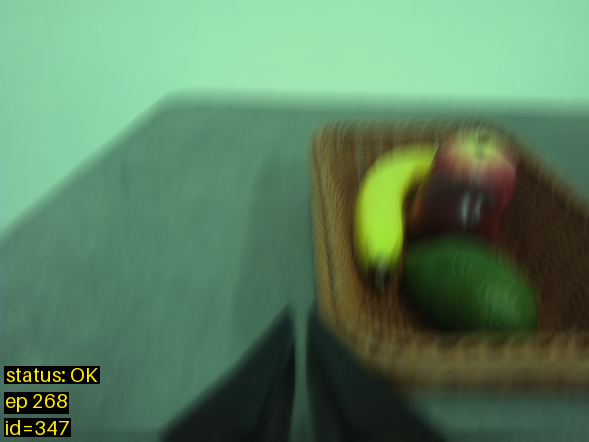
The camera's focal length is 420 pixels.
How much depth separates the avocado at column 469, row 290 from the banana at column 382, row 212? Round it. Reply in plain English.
Just about 8cm.
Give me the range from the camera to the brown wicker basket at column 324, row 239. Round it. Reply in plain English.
Roughly 26cm from the viewpoint.
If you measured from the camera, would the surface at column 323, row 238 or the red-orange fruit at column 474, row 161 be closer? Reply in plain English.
That's the surface at column 323, row 238.
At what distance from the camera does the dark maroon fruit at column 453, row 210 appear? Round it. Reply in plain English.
Roughly 29cm from the viewpoint.
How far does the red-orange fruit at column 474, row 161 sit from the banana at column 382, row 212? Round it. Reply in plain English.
About 9cm, straight-line.
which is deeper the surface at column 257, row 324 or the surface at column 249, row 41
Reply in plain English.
That would be the surface at column 249, row 41.
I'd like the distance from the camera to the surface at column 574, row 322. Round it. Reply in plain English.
26cm from the camera.
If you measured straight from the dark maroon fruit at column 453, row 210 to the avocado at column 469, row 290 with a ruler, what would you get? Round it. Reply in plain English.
Roughly 8cm.
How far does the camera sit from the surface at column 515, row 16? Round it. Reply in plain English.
I'd estimate 62cm.
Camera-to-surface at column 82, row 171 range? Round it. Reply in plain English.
Roughly 48cm from the viewpoint.
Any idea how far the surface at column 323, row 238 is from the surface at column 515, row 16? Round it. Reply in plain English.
About 57cm apart.
